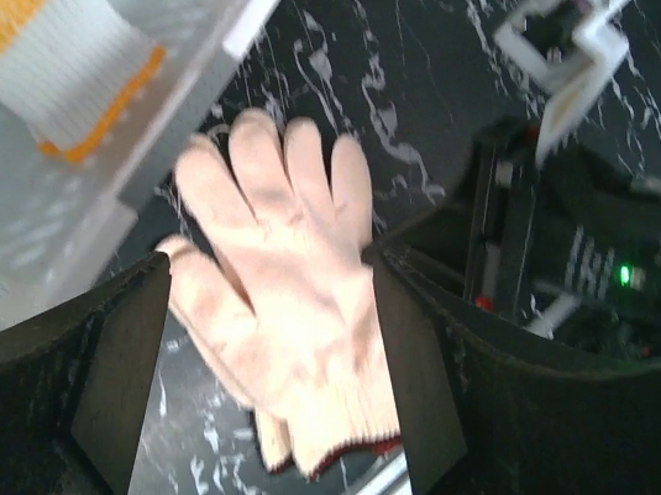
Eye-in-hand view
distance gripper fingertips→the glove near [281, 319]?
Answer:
146 mm.
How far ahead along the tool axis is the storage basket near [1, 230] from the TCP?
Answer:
64 mm.
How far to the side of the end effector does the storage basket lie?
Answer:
Left: 138 mm.
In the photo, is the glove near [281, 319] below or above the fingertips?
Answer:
Below.
